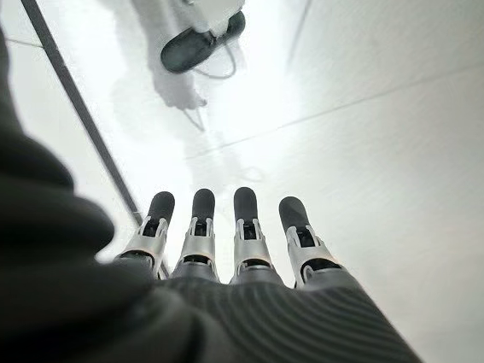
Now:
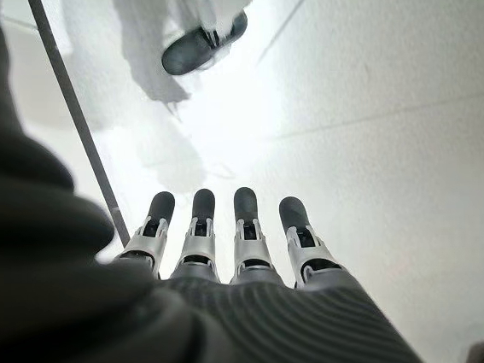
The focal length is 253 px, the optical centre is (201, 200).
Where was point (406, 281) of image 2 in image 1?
[445, 266]
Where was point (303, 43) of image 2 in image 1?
[303, 24]
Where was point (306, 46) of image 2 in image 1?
[307, 27]
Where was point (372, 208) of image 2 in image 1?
[397, 190]
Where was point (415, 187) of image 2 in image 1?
[443, 163]
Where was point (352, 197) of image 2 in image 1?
[373, 180]
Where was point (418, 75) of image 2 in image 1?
[431, 42]
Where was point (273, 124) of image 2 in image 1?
[280, 111]
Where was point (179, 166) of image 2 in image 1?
[190, 163]
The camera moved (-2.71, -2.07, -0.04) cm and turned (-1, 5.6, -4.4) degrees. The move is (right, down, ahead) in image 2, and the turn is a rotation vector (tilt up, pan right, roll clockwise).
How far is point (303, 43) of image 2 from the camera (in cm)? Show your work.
In image 1: (303, 24)
Lens distortion: small
With the camera's turn undone = (303, 24) rotated by (1, -5.6, 4.4) degrees = (289, 31)
Disparity in x = 289 − 303 = -14 px
Pixels from centre = 289 − 201 = 88 px
Depth = (focal length × move right − pixels from centre × move ahead) ÷ disparity = (253 × (-2.71) − 88 × (-0.04)) ÷ (-14) = (-685.63 − (-3.52)) ÷ (-14) = -682.11 ÷ (-14) = 48.7 cm
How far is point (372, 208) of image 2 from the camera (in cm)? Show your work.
In image 1: (397, 190)
Lens distortion: small
With the camera's turn undone = (397, 190) rotated by (1, -5.6, 4.4) degrees = (361, 200)
Disparity in x = 361 − 372 = -11 px
Pixels from centre = 361 − 201 = 160 px
Depth = (focal length × move right − pixels from centre × move ahead) ÷ disparity = (253 × (-2.71) − 160 × (-0.04)) ÷ (-11) = (-685.63 − (-6.4)) ÷ (-11) = -679.23 ÷ (-11) = 61.7 cm
